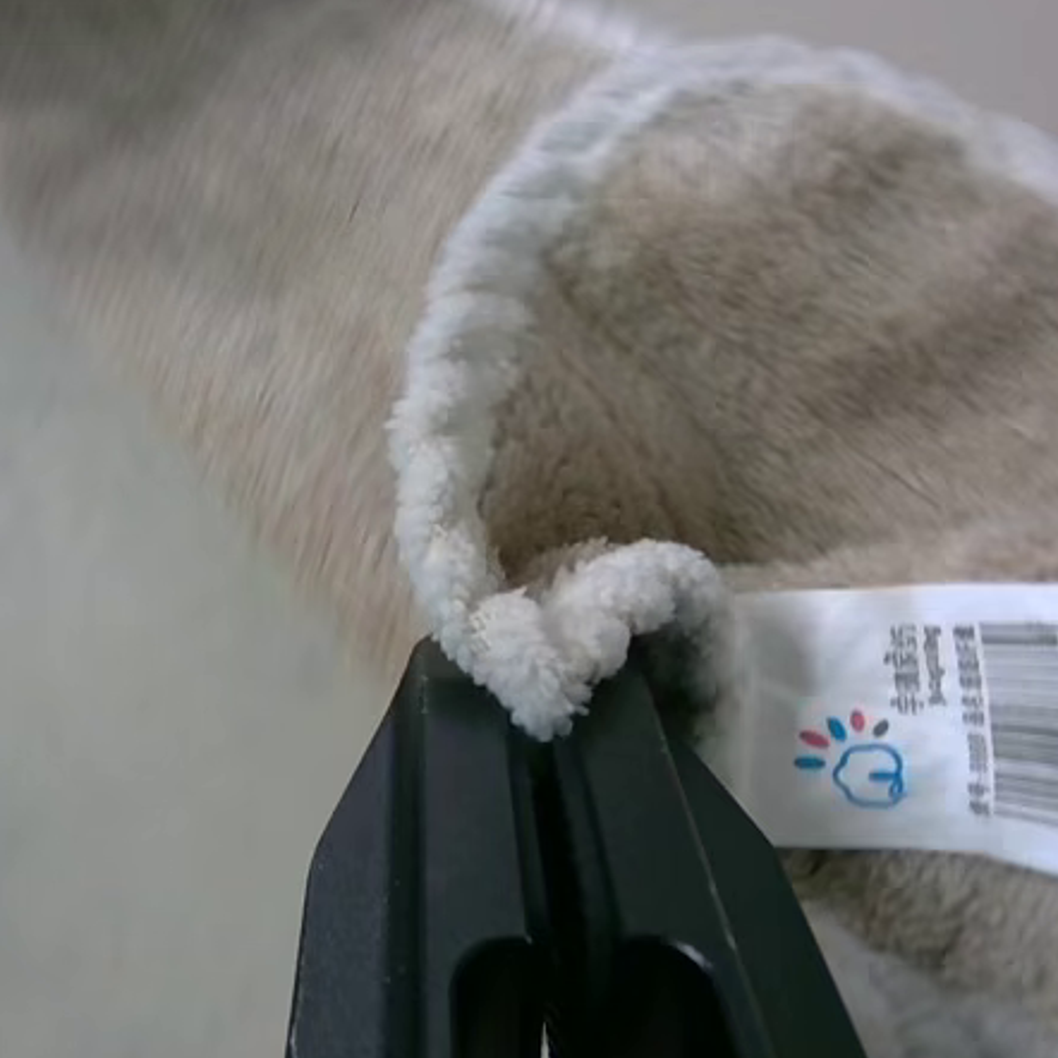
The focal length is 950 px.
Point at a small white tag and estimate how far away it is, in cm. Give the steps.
Position in the image: (949, 716)
Edges: (920, 587), (920, 848)
Span in the image = 848 - 587 = 261 px
Physical span ~ 2.5 cm
Distance = focal length * physical span / span in the image = 950 * 2.5 / 261 = 9.1 cm
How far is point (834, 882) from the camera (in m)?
0.09
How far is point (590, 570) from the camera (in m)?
0.08
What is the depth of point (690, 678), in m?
0.08
